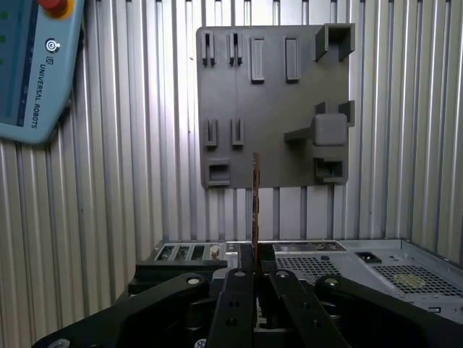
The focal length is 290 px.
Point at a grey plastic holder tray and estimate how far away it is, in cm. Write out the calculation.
Location: (273, 83)
Edge pixels: (275, 27), (279, 186)
Apparent span = sqrt((279 - 275)^2 + (186 - 27)^2) = 159 px
Physical span ≈ 21.4 cm
Depth = focal length * physical span / apparent span = 290 * 21.4 / 159 = 39.0 cm
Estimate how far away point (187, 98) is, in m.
0.392
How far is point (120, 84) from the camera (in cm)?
38.7
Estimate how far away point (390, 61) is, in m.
0.394
